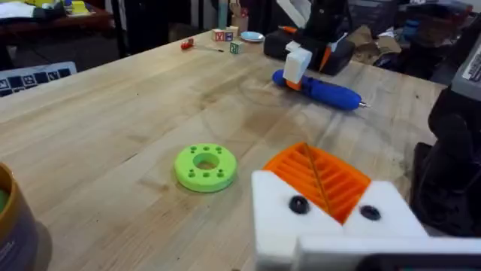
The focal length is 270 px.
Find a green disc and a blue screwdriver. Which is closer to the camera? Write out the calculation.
Green disc: pixel (206, 164), depth ≈ 41.5 cm
Blue screwdriver: pixel (328, 93), depth ≈ 59.5 cm
Compare the depths: 41.5 < 59.5
Answer: green disc
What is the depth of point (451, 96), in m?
0.34
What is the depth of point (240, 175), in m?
0.41
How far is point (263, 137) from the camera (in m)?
0.50
